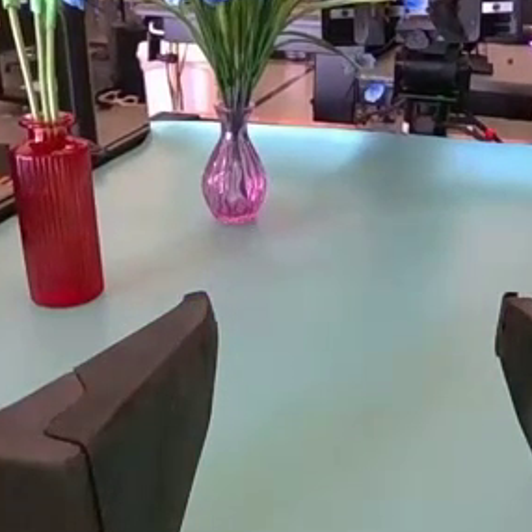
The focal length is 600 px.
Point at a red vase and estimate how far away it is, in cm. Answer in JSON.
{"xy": [53, 155], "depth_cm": 39.5}
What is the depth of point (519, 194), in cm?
65.4
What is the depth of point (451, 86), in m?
0.71
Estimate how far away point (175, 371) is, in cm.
8.1
